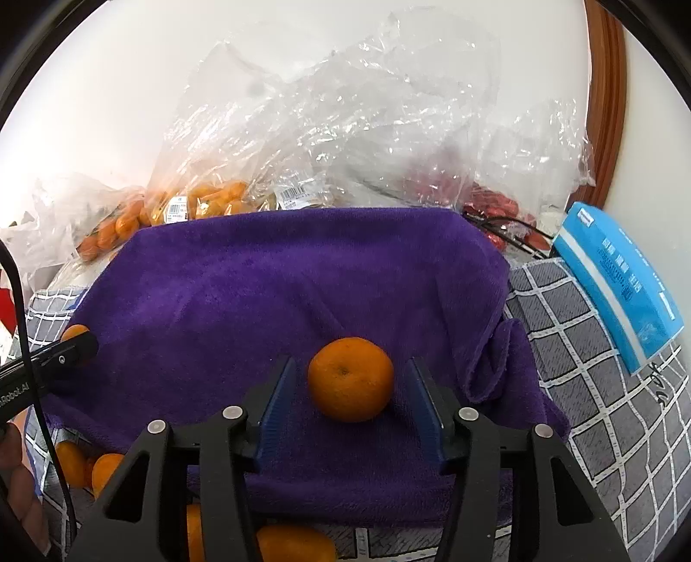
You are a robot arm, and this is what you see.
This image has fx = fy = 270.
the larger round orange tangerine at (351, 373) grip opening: 1.5 inches.
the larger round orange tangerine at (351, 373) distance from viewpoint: 4.4 inches.
